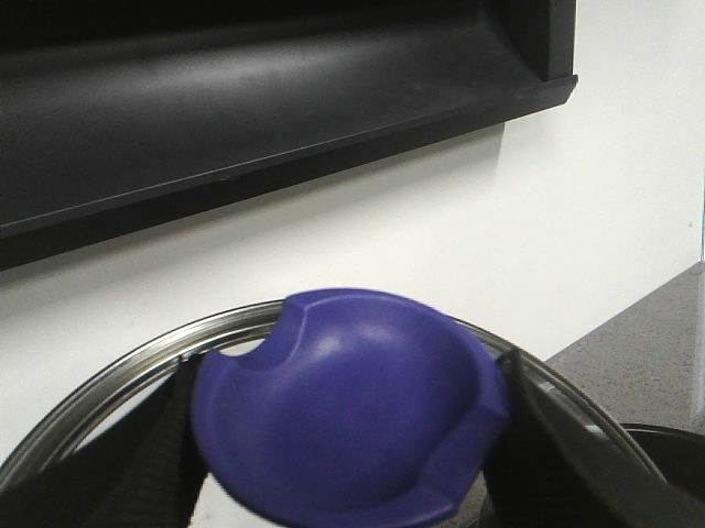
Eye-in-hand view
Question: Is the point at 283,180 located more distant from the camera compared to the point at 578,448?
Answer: Yes.

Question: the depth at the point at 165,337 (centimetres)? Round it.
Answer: 18 centimeters.

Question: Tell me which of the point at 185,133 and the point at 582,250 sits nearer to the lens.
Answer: The point at 185,133.

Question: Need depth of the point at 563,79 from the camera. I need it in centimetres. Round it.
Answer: 44 centimeters.

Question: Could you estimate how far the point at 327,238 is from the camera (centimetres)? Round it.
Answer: 43 centimeters.

